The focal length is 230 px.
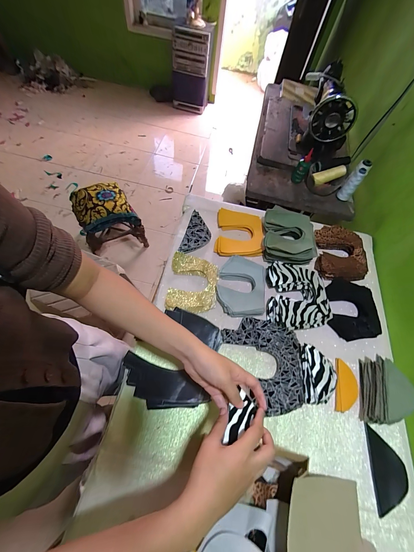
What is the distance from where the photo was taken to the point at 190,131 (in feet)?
6.791

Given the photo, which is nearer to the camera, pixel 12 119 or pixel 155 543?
pixel 155 543

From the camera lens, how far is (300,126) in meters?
0.939

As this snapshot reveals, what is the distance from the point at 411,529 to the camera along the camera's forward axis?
40.1cm

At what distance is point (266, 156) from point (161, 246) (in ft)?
2.866

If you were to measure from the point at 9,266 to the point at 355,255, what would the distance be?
759 millimetres

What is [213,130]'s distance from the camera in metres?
2.139

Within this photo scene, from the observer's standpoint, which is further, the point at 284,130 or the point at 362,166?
the point at 284,130

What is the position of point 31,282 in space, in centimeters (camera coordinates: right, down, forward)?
(-21.0, 0.8, 27.2)

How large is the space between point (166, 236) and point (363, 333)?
1255mm

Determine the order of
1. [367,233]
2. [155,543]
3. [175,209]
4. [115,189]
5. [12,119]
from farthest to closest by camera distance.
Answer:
[12,119] > [175,209] > [115,189] > [367,233] > [155,543]

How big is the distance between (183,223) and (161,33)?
7.902 ft

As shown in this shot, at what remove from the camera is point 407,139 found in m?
0.674

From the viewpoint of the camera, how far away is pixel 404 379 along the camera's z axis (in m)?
0.458

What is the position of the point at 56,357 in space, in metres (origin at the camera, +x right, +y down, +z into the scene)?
(-0.201, 0.109, 0.304)

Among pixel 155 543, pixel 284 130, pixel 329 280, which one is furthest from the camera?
pixel 284 130

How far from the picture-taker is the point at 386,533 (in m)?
0.400

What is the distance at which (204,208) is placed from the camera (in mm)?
723

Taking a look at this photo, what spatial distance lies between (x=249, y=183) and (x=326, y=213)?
285mm

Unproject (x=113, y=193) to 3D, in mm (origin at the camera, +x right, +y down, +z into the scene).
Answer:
(-501, -442, 1216)

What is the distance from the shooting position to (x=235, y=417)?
1.097 ft

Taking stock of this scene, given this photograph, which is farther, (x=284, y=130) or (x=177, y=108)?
(x=177, y=108)

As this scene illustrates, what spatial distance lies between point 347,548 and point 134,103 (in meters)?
2.845
